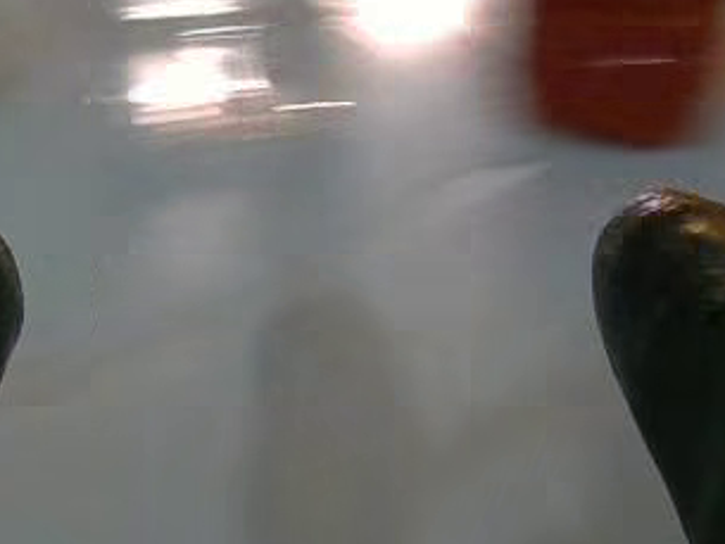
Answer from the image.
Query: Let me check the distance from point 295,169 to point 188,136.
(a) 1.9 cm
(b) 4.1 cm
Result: b
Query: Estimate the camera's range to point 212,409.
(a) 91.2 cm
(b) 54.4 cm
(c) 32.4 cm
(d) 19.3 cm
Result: d
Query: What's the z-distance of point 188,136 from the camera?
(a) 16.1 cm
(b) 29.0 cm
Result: b
